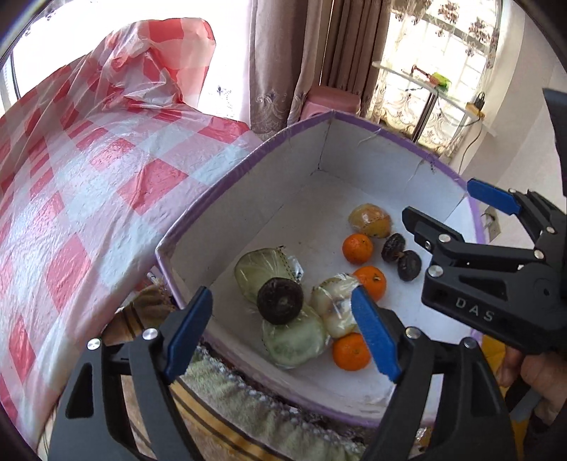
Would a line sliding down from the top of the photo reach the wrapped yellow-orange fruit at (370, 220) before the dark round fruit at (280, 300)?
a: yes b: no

a: yes

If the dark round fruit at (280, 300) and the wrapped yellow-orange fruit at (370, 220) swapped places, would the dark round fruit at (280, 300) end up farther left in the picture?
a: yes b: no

b: no

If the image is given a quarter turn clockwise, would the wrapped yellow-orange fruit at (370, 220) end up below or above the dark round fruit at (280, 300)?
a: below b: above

a: below

